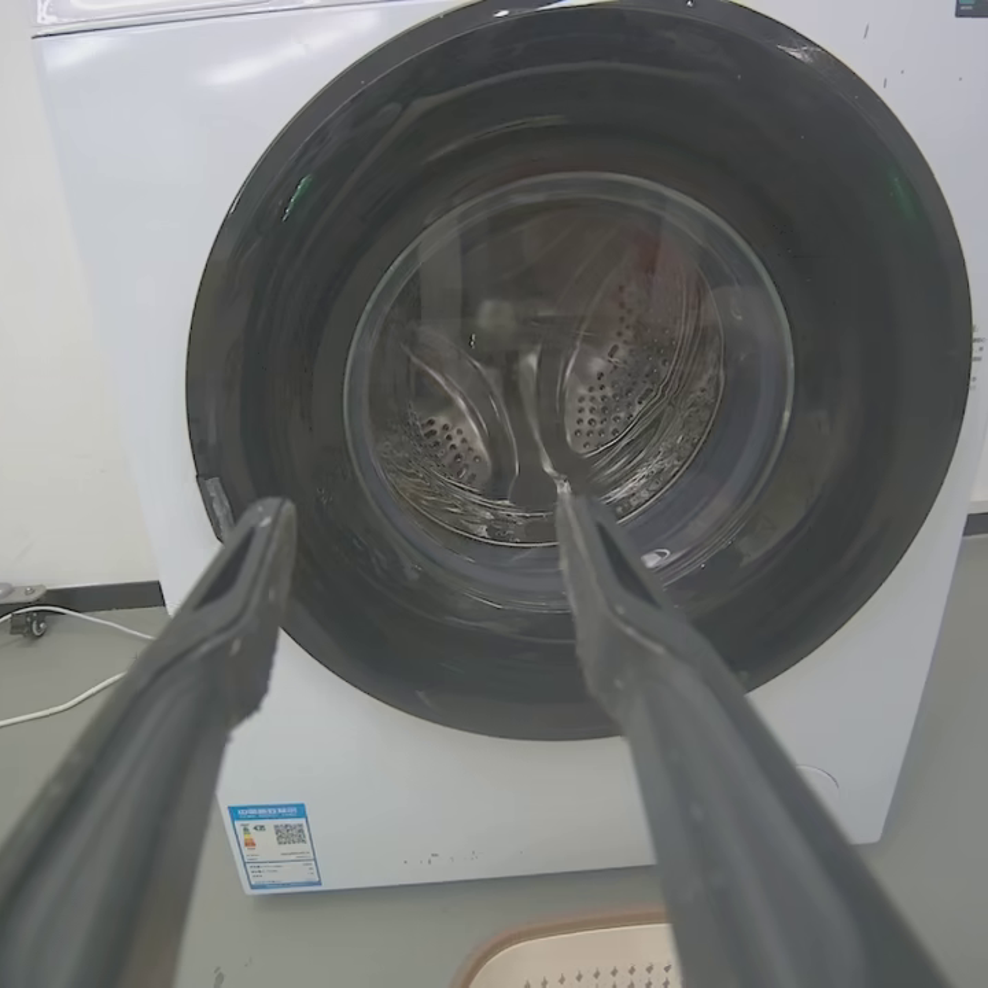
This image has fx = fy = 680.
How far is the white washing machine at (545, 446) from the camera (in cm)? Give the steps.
Physical size ≈ 59.6 cm
Edges: (129, 446), (977, 446)
Apparent size = 977 − 129 = 848 px
Depth = focal length × physical size ÷ apparent size = 680 × 59.6 ÷ 848 = 47.8 cm
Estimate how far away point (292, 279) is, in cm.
40.2
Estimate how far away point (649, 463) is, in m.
0.530
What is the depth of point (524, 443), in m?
0.522
